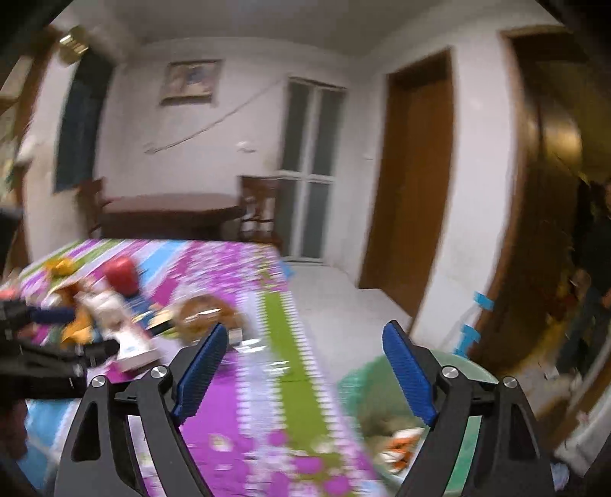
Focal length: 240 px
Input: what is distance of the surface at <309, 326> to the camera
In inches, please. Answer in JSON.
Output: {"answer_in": 63.1}
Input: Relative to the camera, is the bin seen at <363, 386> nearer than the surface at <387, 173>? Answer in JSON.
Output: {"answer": true}
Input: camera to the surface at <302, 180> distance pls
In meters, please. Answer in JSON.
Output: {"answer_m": 2.465}
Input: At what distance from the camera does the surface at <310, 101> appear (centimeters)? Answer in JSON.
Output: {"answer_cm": 215.8}
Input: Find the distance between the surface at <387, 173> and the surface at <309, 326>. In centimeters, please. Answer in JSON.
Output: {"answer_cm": 147.9}
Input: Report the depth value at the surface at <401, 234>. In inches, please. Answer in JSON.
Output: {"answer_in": 77.7}
